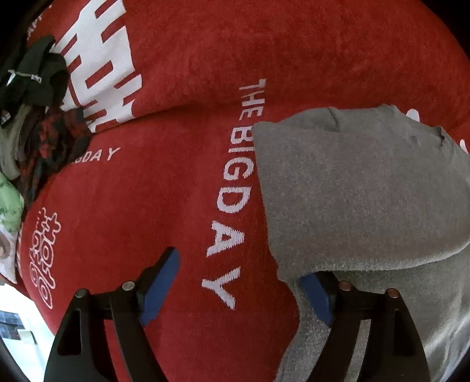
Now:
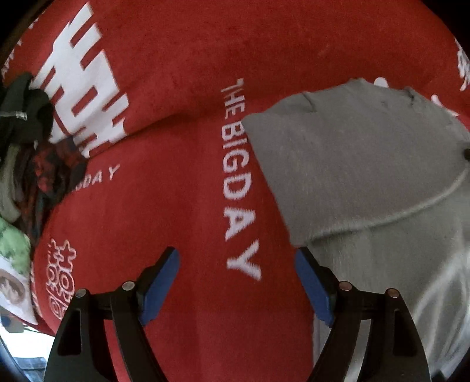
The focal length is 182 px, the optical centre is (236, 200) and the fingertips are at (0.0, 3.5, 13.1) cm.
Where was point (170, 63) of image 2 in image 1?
[192, 47]
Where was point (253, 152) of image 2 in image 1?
[256, 164]
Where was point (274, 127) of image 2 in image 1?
[283, 141]
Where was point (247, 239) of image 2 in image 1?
[229, 262]
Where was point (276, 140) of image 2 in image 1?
[280, 156]
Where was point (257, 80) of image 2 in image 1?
[282, 84]
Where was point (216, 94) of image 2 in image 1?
[235, 90]
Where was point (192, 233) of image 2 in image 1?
[175, 237]
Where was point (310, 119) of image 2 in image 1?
[326, 140]
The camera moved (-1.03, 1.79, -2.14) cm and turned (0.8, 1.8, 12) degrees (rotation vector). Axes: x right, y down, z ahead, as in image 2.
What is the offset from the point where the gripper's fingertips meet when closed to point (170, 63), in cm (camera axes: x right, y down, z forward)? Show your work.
Same point in image 1: (192, 47)
Lens distortion: too large to triangulate
Estimated depth ≈ 19.5 cm
Right of the camera ≈ -9.4 cm
Down from the camera ≈ -19.7 cm
Offset = (right, down, depth) − fingertips = (-9.4, -19.7, 19.5) − (0.0, 3.5, 13.1) = (-9.4, -23.2, 6.4) cm
Between the fingers? no
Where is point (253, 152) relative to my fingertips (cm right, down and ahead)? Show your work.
Same point in image 1: (256, 164)
Lens distortion: too large to triangulate
Estimated depth ≈ 21.6 cm
Right of the camera ≈ 2.1 cm
Down from the camera ≈ -5.9 cm
Offset = (right, down, depth) − fingertips = (2.1, -5.9, 21.6) − (0.0, 3.5, 13.1) = (2.1, -9.4, 8.5) cm
Between the fingers? no
